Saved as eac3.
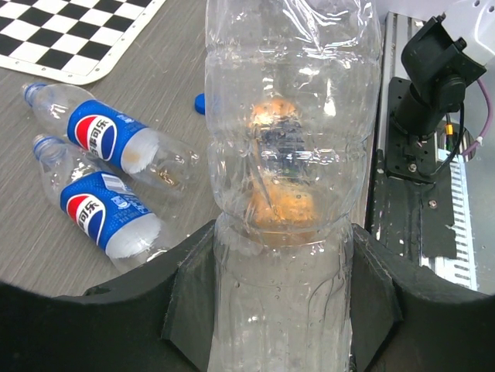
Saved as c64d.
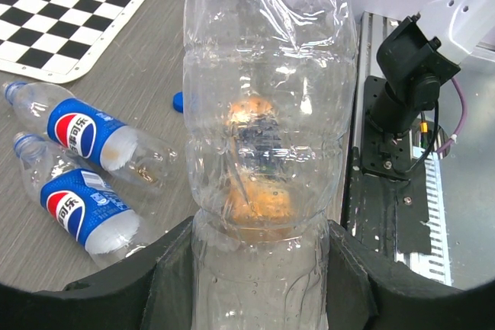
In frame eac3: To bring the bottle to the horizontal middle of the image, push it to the right.
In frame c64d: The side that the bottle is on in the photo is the left.
